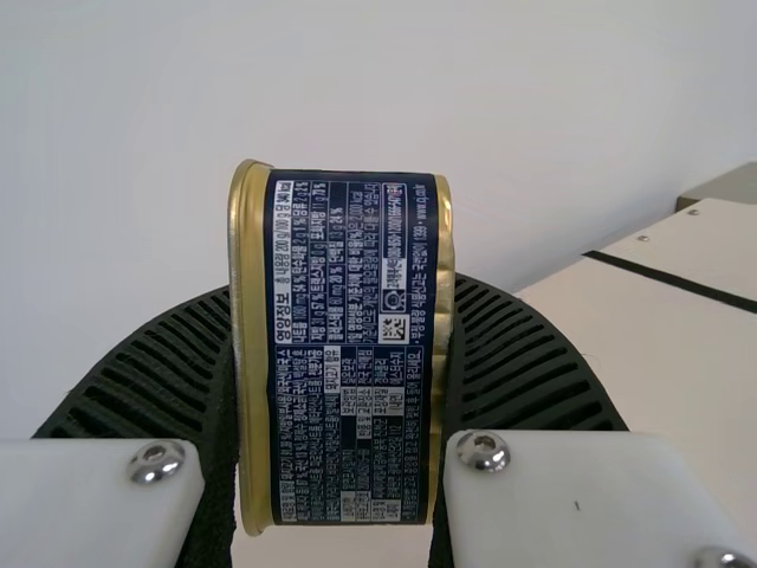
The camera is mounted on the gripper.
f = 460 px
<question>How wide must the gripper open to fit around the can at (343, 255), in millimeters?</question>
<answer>46 mm.</answer>
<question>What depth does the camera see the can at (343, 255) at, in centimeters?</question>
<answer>9.7 cm.</answer>
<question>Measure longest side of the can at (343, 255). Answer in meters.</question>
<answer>0.082 m.</answer>
